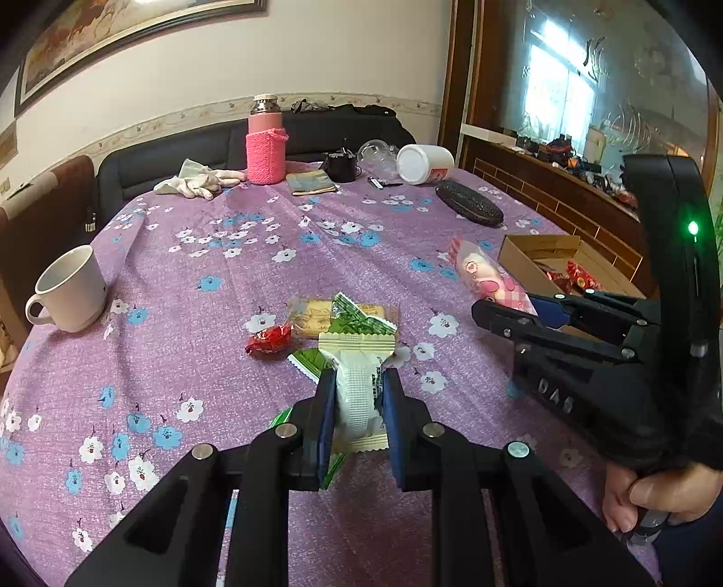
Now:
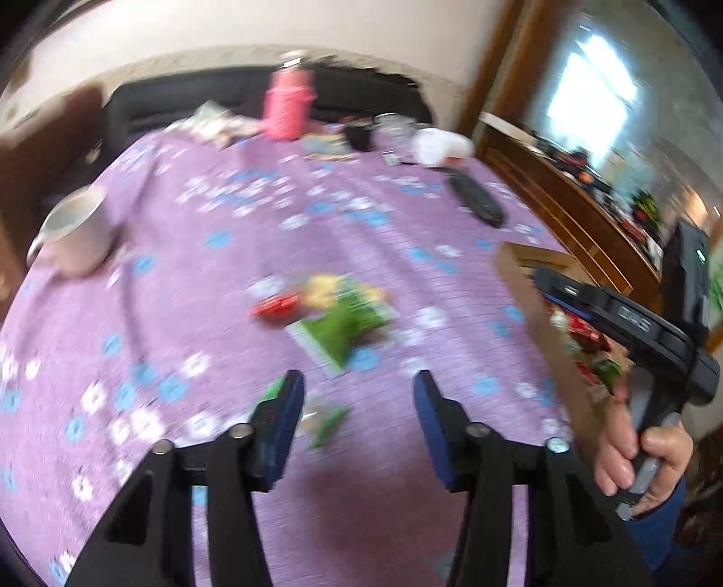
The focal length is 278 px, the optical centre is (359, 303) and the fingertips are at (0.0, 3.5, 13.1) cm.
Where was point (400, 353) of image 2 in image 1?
[416, 369]
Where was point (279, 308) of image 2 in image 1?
[276, 340]
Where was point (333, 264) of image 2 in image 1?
[330, 289]
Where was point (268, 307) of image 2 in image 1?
[264, 341]
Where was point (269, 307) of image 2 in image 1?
[265, 341]
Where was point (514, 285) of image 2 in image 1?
[526, 277]
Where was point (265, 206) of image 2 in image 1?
[254, 245]
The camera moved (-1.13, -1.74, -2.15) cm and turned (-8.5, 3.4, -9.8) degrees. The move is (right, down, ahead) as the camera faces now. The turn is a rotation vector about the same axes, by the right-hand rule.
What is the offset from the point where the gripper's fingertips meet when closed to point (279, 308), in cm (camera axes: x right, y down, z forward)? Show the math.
Same point in image 1: (276, 340)
Lens distortion: small
With the camera's turn undone = (276, 340) rotated by (8.5, -3.4, 9.8) degrees = (257, 283)
Shift in y = 283 - 308 = -25 px
Pixels from centre = 283 - 303 = -20 px
Depth = (focal length * move down - pixels from centre * move ahead) / shift = (278 * (-1.74) - (-20) * (-2.15)) / (-25) = (-483.72 - 43) / (-25) = -526.72 / (-25) = 21.1 cm
Right of the camera ~ -6.3 cm
Down from the camera ~ 0.3 cm
Offset = (right, down, depth) - fingertips = (-6.3, 0.3, 21.1) - (0.0, 3.5, 13.1) = (-6.3, -3.2, 8.0) cm
Between the fingers? no
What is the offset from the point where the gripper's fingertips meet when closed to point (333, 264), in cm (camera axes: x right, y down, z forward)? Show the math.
Same point in image 1: (330, 289)
Lens distortion: small
With the camera's turn undone = (330, 289) rotated by (8.5, -3.4, 9.8) degrees = (319, 241)
Shift in y = 241 - 264 = -23 px
Pixels from centre = 241 - 303 = -62 px
Depth = (focal length * move down - pixels from centre * move ahead) / shift = (278 * (-1.74) - (-62) * (-2.15)) / (-23) = (-483.72 - 133.3) / (-23) = -617.02 / (-23) = 26.8 cm
Right of the camera = (x - centre x) * depth / focal length = (333 - 359) * 26.8 / 278 = -2.5 cm
Down from the camera = (y - centre y) * depth / focal length = (264 - 303) * 26.8 / 278 = -3.8 cm
Offset = (right, down, depth) - fingertips = (-2.5, -3.8, 26.8) - (0.0, 3.5, 13.1) = (-2.5, -7.3, 13.7) cm
Between the fingers? no
